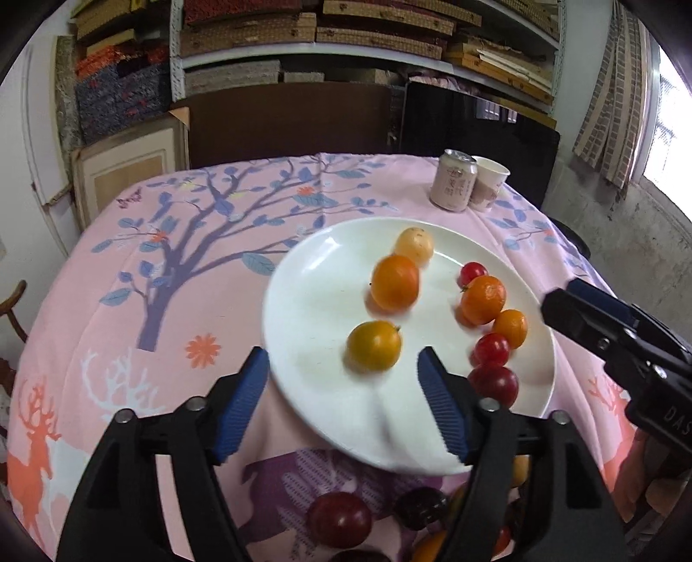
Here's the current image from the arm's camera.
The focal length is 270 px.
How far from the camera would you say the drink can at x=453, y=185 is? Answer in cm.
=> 36.1 cm
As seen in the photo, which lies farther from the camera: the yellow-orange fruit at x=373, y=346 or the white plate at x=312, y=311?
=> the white plate
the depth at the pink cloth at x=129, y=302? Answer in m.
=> 0.216 m
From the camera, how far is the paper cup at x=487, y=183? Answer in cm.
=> 36.6 cm
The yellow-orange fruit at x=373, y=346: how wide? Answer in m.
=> 0.039 m
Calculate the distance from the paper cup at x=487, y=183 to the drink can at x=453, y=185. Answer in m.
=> 0.070 m
